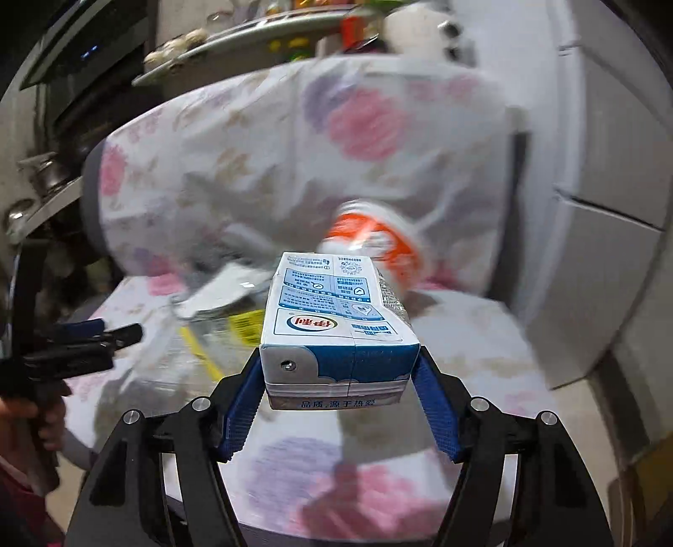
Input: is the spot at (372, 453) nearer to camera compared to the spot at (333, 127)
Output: Yes.
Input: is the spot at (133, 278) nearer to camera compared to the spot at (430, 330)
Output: No.
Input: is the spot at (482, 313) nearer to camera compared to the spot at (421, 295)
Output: Yes.
